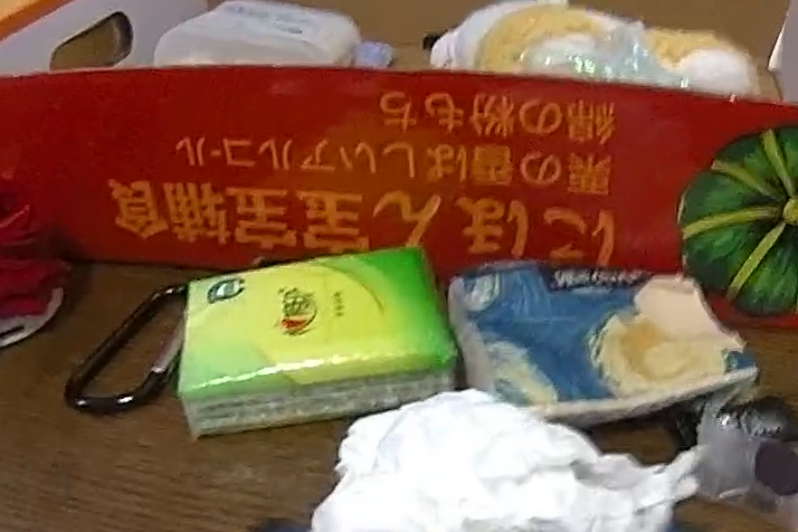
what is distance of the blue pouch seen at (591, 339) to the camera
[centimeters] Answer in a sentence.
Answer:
The camera is separated from the blue pouch seen at (591, 339) by 19.5 cm.
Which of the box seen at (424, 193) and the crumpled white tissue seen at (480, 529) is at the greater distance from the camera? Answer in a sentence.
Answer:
Of the box seen at (424, 193) and the crumpled white tissue seen at (480, 529), the one with the larger depth is the box.
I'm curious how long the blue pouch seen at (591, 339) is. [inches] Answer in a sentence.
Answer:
Lengthwise, the blue pouch seen at (591, 339) comes in at around 2.8 in.
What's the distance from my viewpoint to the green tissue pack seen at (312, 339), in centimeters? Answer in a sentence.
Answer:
The depth of the green tissue pack seen at (312, 339) is 19.5 cm.
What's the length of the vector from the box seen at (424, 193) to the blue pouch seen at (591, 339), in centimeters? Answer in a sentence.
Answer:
A straight line from the box seen at (424, 193) to the blue pouch seen at (591, 339) would be 6.3 cm long.
